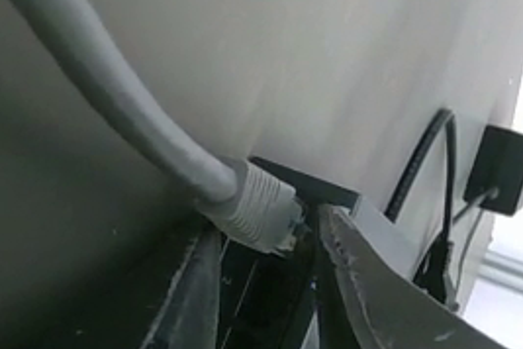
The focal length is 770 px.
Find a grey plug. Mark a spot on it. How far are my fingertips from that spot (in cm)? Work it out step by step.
Where the fingertips would meet: at (261, 223), depth: about 14.9 cm
Grey plug: at (259, 204), depth: about 14.0 cm
Ahead = object depth - fingertip depth = 14.0 - 14.9 = -0.9 cm
Right of the fingertips: about 0.0 cm
Down from the fingertips: about -0.5 cm
Straight-line distance = sqrt(ahead^2 + right^2 + down^2) = sqrt((-0.9)^2 + 0.0^2 + (-0.5)^2) = 1.0 cm
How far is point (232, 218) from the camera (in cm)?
13.5
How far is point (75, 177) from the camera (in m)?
0.11
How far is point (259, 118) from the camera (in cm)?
16.8
